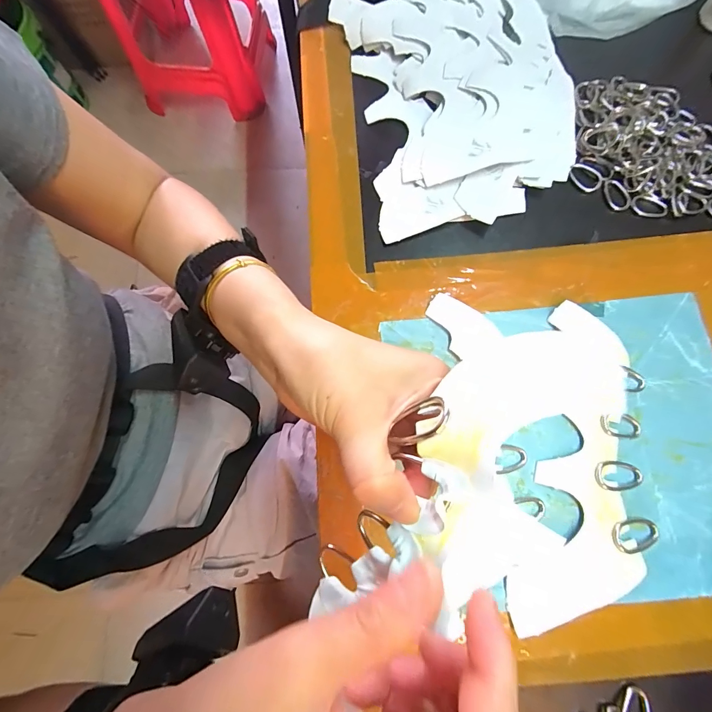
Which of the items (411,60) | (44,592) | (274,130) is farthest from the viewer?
(274,130)

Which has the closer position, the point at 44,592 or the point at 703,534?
the point at 703,534

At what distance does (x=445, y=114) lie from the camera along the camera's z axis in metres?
0.31

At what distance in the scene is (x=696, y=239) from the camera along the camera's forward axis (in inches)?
11.83

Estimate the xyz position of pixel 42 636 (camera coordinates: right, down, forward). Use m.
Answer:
(-0.386, 0.345, 0.449)

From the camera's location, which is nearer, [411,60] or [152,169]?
[152,169]

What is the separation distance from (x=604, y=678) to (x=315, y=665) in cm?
23.4

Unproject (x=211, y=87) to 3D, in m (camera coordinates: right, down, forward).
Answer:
(-0.434, -0.808, 1.098)

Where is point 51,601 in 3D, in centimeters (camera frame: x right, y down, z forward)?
(-39.2, 31.6, 46.9)

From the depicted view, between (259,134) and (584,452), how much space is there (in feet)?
4.43

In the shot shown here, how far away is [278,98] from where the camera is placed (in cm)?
120.5

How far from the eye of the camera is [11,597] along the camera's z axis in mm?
457

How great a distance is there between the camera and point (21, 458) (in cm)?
18.4

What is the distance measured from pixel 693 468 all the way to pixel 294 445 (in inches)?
13.02

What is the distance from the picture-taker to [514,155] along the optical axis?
0.977ft

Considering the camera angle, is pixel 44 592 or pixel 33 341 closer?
pixel 33 341

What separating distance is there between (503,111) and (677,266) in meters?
0.19

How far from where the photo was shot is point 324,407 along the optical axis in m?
0.16

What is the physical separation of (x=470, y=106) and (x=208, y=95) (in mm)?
1142

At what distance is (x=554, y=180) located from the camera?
1.015 feet

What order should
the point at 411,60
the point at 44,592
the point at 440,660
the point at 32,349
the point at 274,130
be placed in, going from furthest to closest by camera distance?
1. the point at 274,130
2. the point at 44,592
3. the point at 411,60
4. the point at 32,349
5. the point at 440,660

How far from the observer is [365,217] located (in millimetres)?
309
